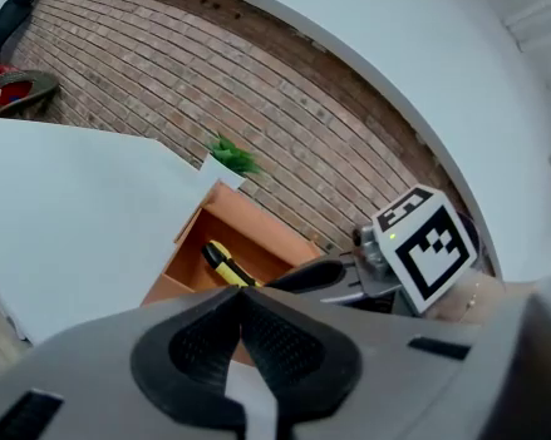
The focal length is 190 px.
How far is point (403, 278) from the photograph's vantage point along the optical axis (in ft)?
0.414

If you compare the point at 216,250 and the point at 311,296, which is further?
the point at 216,250

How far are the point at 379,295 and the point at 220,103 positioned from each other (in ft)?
2.564

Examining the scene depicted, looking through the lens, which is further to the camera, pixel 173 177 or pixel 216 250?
pixel 173 177

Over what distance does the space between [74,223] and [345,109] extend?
889 mm

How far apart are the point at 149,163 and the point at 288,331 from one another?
1.476 feet

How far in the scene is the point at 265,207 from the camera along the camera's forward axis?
0.797 meters

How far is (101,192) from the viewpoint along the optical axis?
0.619 feet

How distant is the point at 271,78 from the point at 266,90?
58 millimetres

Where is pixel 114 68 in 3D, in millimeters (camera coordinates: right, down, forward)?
(-736, -707, 517)

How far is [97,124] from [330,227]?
122.4 cm

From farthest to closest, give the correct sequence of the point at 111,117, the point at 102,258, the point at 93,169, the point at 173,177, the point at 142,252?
the point at 111,117 → the point at 173,177 → the point at 93,169 → the point at 142,252 → the point at 102,258

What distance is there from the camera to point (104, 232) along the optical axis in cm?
15.5

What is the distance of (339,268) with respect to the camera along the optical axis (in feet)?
0.670

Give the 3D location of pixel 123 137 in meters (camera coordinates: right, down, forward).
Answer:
(-0.392, -0.210, 0.365)

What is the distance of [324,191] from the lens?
80.0cm

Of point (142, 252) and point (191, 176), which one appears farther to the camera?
point (191, 176)

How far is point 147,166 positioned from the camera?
34.8cm

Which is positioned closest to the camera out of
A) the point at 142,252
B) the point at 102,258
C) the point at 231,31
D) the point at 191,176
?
the point at 102,258

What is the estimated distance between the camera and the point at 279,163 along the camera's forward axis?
2.444 ft

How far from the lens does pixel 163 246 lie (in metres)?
0.215

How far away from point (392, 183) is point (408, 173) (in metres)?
0.105

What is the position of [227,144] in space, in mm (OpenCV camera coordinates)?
(-103, -167, 390)
